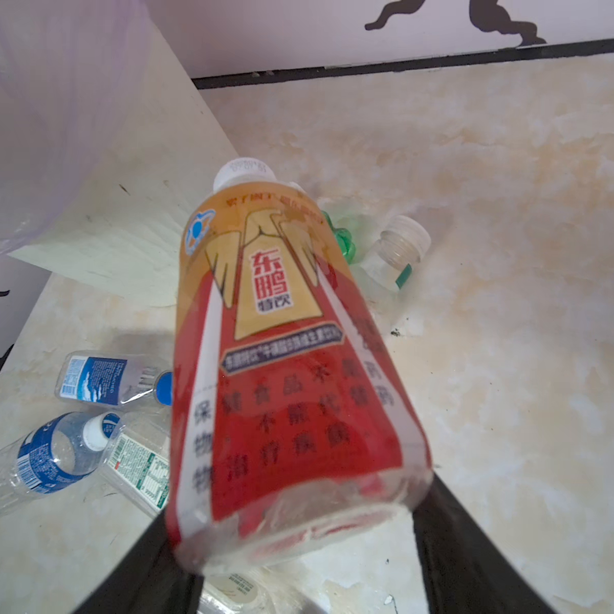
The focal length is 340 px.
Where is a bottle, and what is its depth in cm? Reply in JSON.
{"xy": [53, 457], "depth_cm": 32.5}
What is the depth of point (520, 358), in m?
0.262
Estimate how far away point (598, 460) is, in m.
0.226
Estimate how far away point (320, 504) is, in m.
0.061
